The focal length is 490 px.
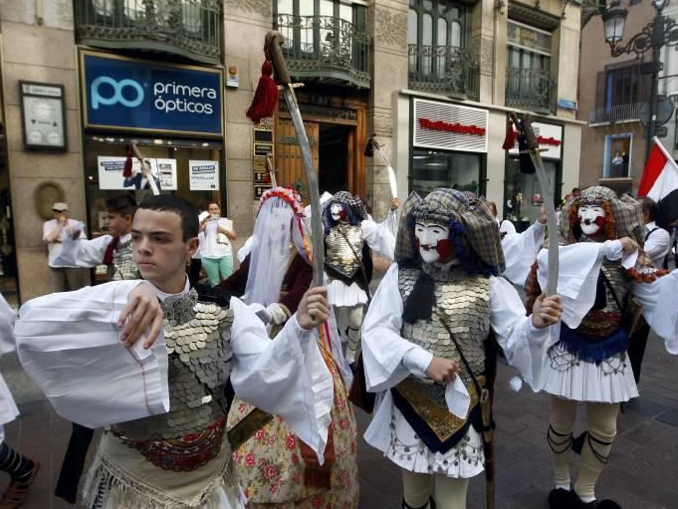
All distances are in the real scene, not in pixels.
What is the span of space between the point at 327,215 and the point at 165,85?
5.47 metres

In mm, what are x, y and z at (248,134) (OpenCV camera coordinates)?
(-1946, -2567, 10516)

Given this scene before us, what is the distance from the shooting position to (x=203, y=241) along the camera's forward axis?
8694 mm

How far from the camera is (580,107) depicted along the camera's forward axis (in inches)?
1257

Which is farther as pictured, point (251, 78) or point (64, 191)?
point (251, 78)

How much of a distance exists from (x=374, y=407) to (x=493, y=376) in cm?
68

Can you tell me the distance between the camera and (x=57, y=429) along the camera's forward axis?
4.24m

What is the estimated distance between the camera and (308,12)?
11589 millimetres

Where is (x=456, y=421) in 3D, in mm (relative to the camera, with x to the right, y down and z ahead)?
(564, 803, 2335)

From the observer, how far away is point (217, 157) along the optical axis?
10.3 metres

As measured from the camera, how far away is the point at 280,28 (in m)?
11.3

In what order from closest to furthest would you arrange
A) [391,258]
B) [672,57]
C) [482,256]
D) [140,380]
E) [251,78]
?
[140,380], [482,256], [391,258], [251,78], [672,57]

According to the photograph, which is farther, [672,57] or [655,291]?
[672,57]

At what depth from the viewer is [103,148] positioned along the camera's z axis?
362 inches

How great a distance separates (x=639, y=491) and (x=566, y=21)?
17.2 m

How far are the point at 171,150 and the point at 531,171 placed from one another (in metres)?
8.97

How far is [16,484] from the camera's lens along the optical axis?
322 centimetres

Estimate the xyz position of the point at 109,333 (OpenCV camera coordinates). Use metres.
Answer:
(-0.69, 0.24, 1.47)

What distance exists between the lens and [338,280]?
6174 millimetres

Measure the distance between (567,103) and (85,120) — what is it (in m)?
15.1

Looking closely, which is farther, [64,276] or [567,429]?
[64,276]

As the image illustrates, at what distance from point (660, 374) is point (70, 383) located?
20.8 feet

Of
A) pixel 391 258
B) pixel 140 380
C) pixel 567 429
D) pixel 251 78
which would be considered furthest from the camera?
pixel 251 78
